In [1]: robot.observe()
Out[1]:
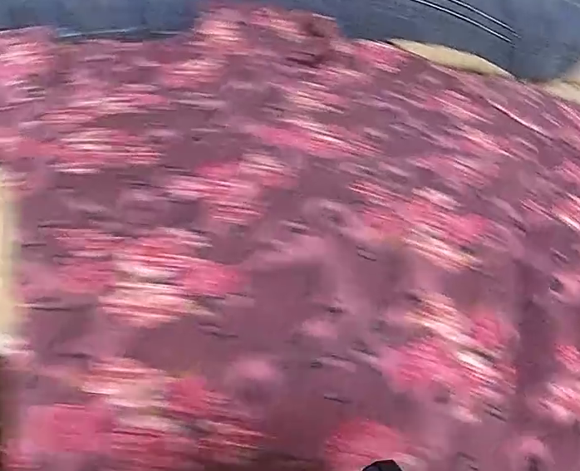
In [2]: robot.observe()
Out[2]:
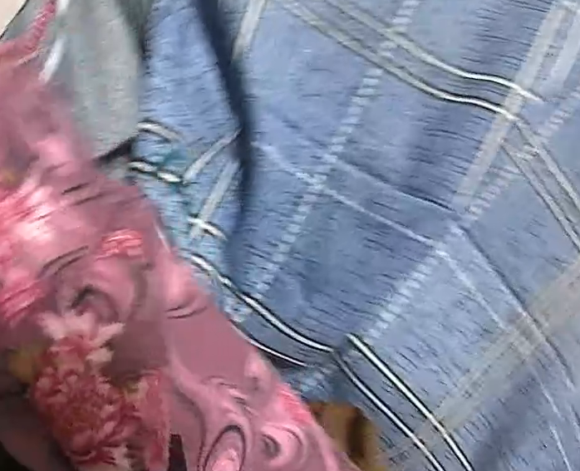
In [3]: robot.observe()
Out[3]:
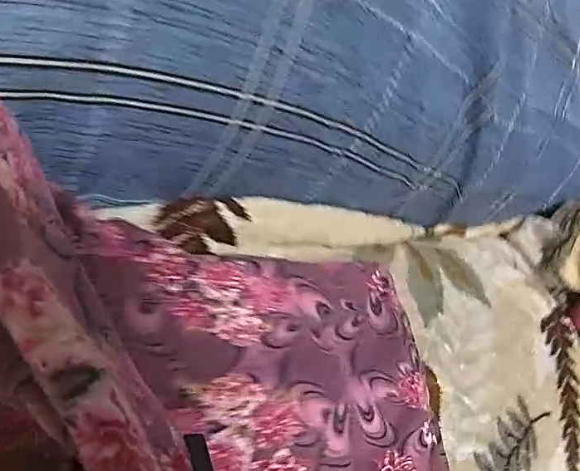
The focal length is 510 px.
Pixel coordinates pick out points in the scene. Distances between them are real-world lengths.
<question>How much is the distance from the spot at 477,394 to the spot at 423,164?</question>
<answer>15.1 cm</answer>
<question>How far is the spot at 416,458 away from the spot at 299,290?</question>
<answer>10.9 cm</answer>
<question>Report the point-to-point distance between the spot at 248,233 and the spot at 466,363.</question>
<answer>17.4 cm</answer>
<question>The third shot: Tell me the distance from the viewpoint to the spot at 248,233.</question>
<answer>28.6 cm</answer>
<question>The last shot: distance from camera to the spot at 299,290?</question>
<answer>27.1 cm</answer>
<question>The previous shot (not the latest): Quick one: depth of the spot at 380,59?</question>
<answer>20.8 cm</answer>
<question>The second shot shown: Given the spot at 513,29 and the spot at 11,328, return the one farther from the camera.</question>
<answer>The spot at 513,29</answer>
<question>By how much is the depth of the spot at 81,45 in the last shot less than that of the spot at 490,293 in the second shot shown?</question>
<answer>5.2 cm</answer>
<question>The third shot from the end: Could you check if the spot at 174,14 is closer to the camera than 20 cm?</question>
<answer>No</answer>
